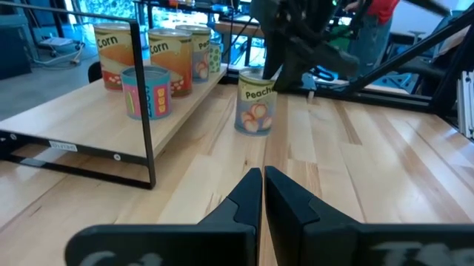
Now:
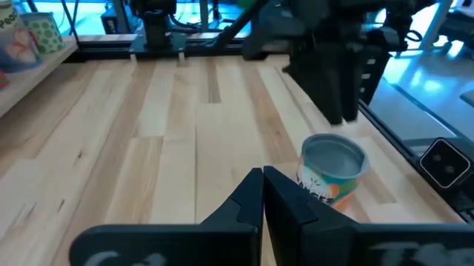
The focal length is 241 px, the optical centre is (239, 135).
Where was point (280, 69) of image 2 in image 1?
[414, 125]
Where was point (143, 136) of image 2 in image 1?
[297, 159]
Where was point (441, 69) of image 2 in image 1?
out of view
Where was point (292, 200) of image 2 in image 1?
on the gripper
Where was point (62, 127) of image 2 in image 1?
[224, 135]
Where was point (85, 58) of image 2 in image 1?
[228, 82]
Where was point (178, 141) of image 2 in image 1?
[333, 172]
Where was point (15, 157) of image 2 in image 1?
[195, 151]
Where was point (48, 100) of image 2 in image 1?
[206, 110]
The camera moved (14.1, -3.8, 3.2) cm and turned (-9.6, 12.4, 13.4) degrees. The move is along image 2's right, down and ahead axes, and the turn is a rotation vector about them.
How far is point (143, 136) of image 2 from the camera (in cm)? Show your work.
Match in image 1: (297, 159)
Lens distortion: small
Without the rotation = (297, 159) rotated by (9.6, -12.4, -13.4) degrees = (243, 111)
Disparity in x = 243 - 143 = 100 px
Pixels from centre = 243 - 239 = 4 px
Depth = (focal length * move right - pixels from centre * move ahead) / disparity = (241 * 14.1 - 4 * 3.2) / 100 = (3398.1 - 12.8) / 100 = 3385.3 / 100 = 33.9 cm
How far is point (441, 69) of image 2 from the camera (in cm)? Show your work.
Match in image 1: out of view, so can't triangulate
Estimated depth: about 244.3 cm
